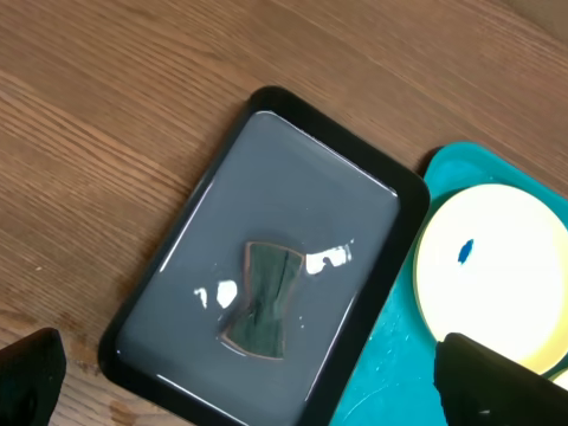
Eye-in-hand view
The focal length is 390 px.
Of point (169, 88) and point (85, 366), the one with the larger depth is point (169, 88).
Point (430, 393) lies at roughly 37.2 cm from the camera.
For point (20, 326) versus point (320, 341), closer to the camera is point (20, 326).
